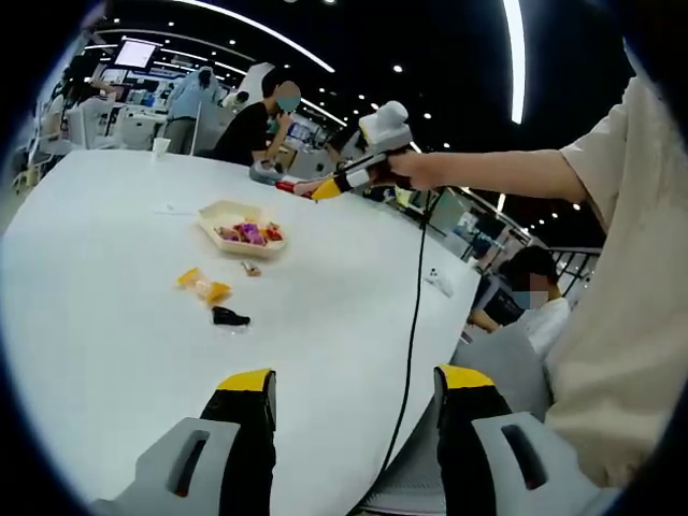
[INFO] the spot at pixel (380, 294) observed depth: 53 cm
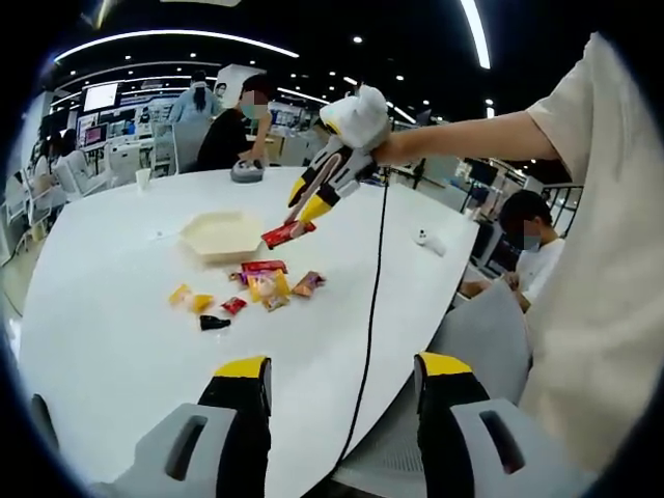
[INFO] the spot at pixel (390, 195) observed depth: 133 cm
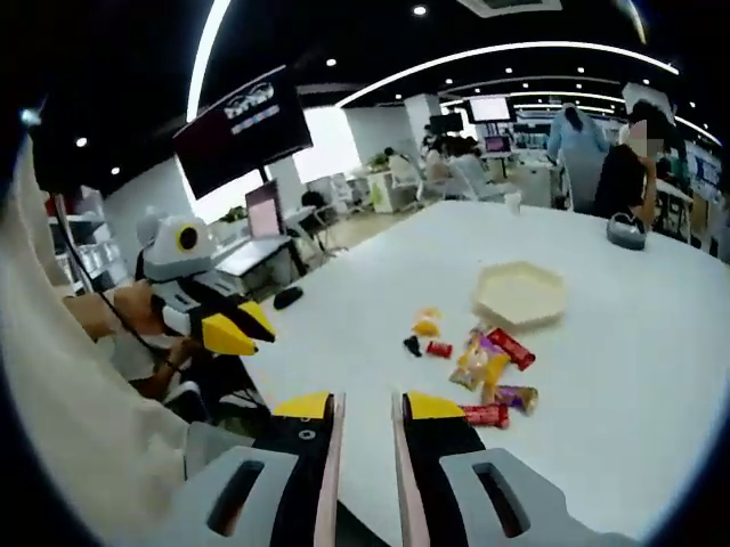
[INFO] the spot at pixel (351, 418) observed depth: 32 cm
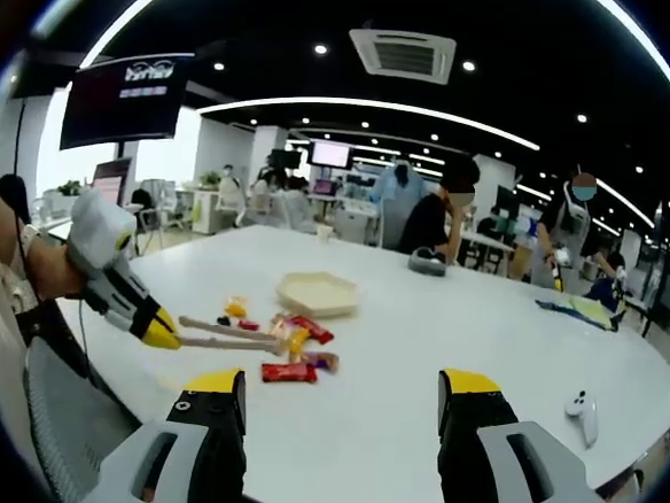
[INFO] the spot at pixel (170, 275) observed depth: 58 cm
